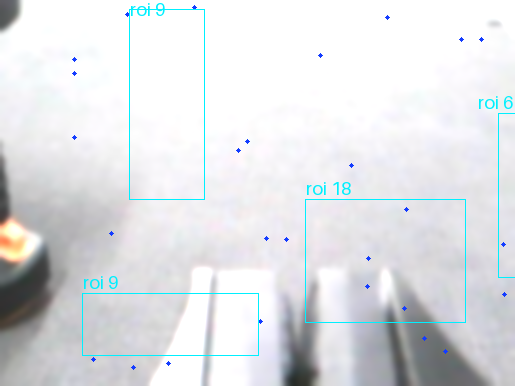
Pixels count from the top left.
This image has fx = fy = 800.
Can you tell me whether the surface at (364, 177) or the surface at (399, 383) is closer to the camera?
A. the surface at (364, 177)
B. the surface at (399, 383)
B. the surface at (399, 383)
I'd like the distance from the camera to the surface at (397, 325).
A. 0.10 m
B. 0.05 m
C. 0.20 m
A. 0.10 m
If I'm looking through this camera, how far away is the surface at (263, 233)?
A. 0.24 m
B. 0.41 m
B. 0.41 m
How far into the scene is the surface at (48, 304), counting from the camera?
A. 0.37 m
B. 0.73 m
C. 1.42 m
A. 0.37 m
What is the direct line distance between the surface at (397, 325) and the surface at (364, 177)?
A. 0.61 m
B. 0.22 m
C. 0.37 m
C. 0.37 m
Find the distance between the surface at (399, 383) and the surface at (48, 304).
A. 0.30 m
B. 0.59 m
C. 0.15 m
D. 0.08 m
A. 0.30 m
